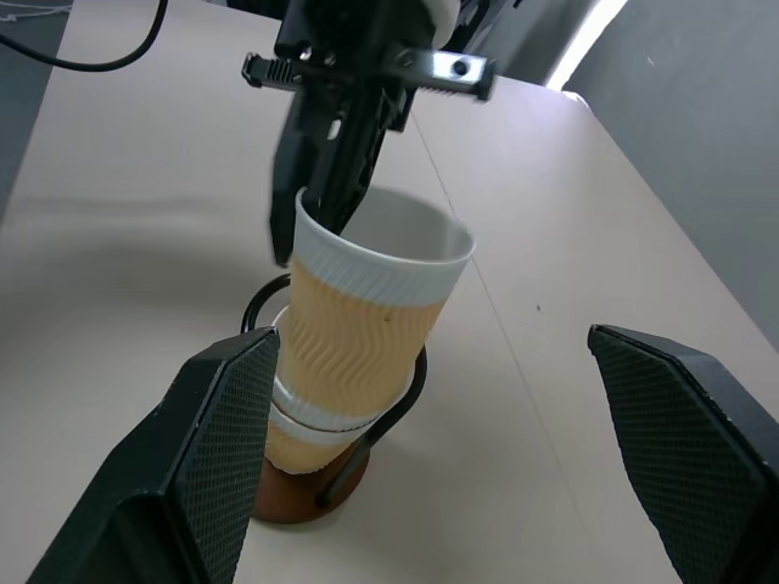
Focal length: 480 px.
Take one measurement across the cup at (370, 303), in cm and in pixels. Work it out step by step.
Physical size ~ 6.0 cm
Endpoints: (289, 295), (439, 311)
Size in the image = sqrt((439 - 289)**2 + (311 - 295)**2) = 151 px
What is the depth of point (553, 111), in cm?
79.2
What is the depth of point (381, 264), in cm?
16.3
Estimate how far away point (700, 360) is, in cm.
7.6
